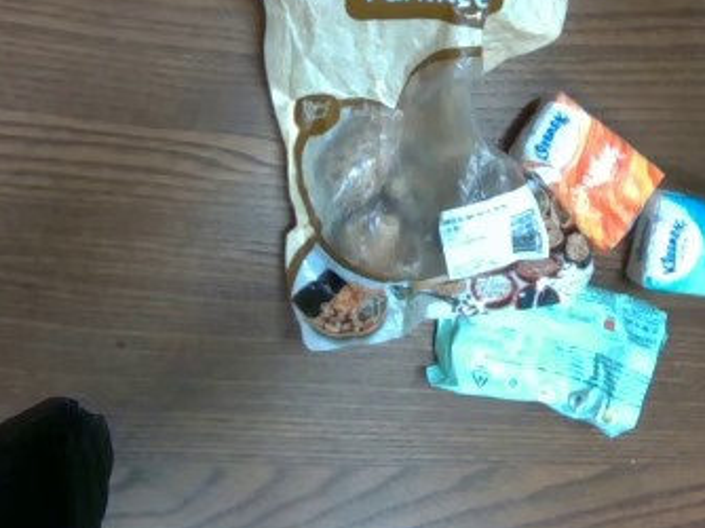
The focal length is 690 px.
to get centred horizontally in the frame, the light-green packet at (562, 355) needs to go left.
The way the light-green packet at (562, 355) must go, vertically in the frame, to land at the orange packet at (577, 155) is up.
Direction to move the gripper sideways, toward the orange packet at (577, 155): right.
